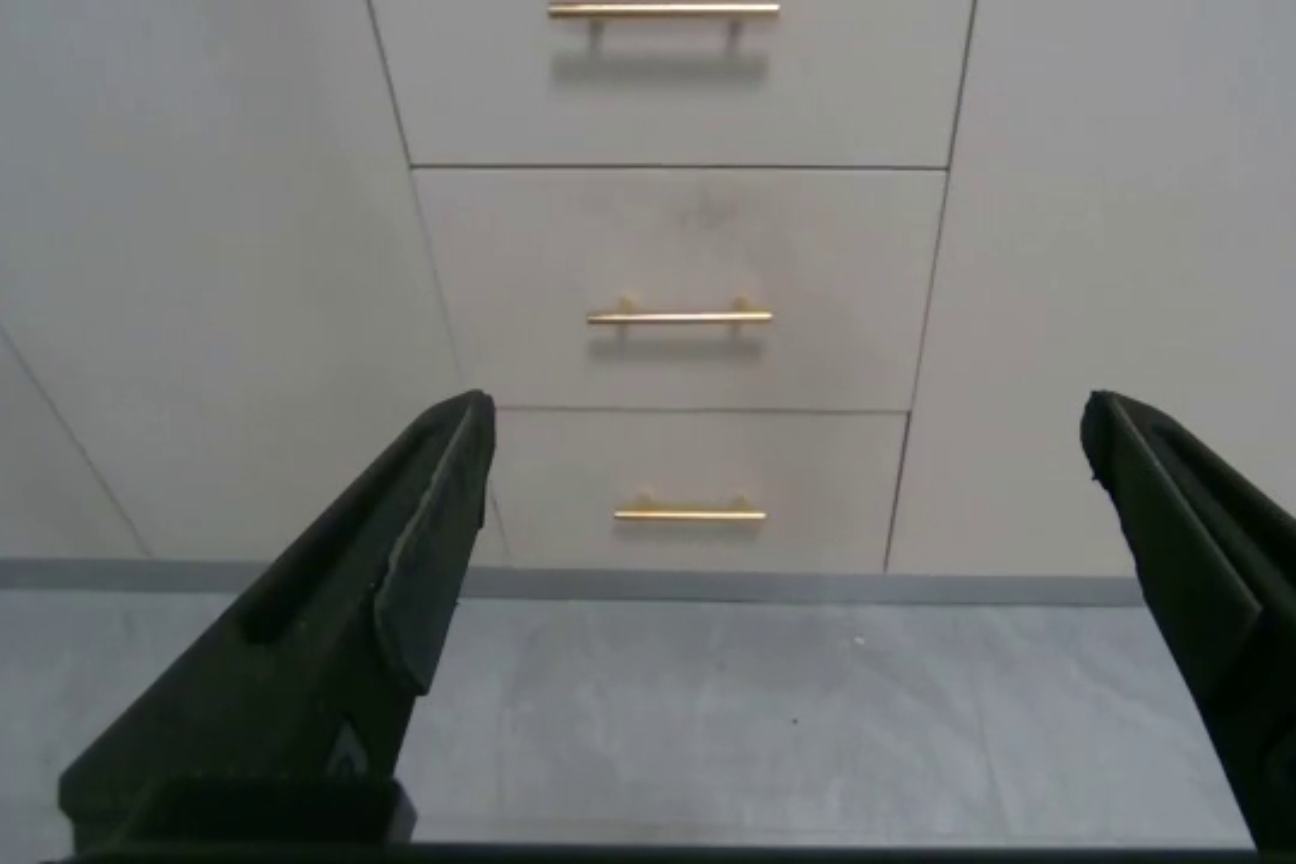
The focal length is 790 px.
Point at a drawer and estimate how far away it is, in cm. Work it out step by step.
Location: (822, 85)
Edges: (392, 82), (958, 82)
Size in the image = 958 - 392 = 566 px
Actual size ~ 38.1 cm
Depth = focal length * actual size / size in the image = 790 * 38.1 / 566 = 53.2 cm
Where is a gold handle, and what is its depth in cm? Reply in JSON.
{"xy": [646, 512], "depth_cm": 73.9}
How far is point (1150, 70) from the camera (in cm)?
50.3
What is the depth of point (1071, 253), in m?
0.582
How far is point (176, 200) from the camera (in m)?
0.593
